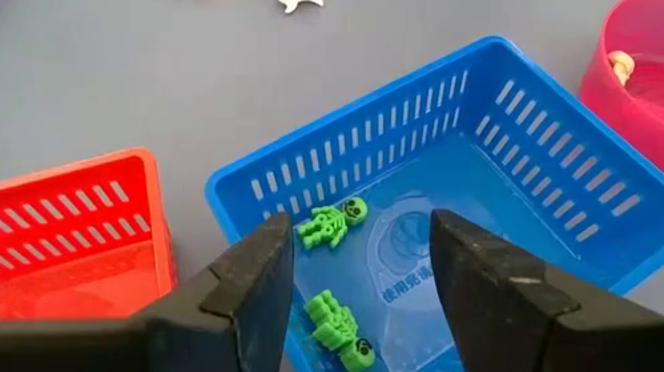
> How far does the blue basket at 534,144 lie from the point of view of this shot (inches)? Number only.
8.1
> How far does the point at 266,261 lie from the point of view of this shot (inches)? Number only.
3.0
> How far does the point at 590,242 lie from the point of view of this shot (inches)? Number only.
7.9
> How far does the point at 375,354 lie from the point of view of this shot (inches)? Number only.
7.4
